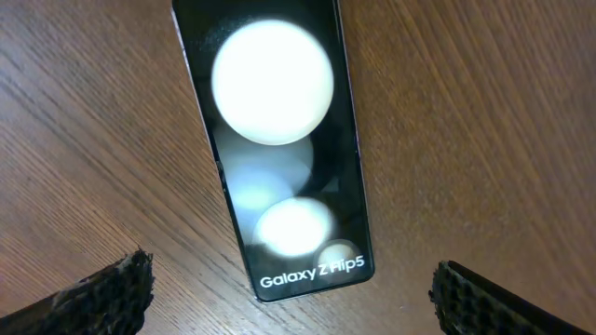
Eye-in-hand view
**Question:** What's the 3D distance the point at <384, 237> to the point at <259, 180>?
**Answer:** About 0.082 meters apart.

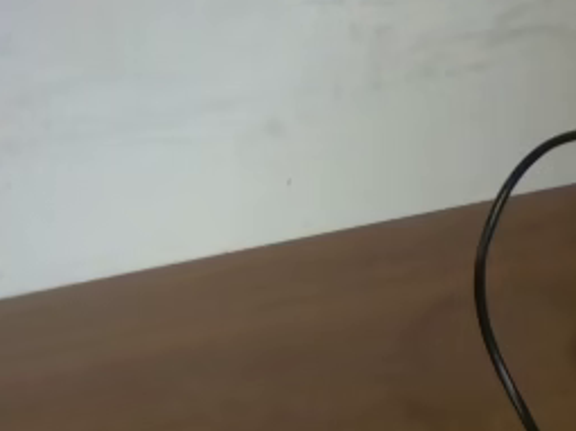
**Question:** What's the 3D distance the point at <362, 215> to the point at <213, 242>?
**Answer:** About 0.131 meters apart.

